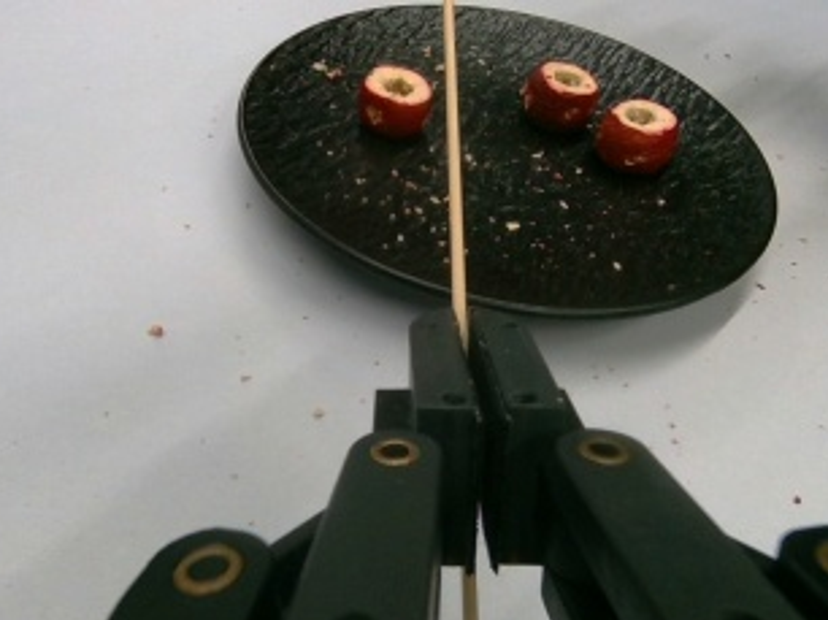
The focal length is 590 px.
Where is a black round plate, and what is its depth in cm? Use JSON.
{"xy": [596, 242], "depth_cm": 20.6}
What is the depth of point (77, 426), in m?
0.153
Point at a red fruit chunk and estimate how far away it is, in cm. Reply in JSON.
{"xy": [393, 101], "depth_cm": 22.3}
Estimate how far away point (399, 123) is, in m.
0.229
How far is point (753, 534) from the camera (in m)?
0.152
